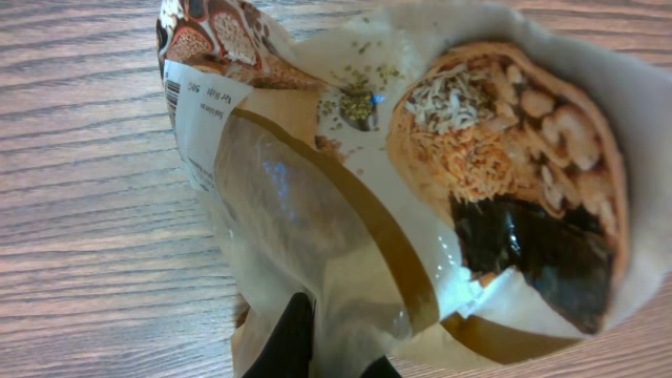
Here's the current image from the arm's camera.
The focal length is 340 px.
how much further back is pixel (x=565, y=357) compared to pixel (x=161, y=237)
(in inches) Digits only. 3.9
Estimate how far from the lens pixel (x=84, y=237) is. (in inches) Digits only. 6.8
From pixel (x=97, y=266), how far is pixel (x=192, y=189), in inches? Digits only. 2.5
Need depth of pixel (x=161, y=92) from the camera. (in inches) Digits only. 6.4
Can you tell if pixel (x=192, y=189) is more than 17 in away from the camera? No
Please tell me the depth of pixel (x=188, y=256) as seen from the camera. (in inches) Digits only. 7.4
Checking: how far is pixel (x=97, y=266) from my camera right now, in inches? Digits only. 7.0
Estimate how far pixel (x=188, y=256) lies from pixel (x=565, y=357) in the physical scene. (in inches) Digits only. 12.0
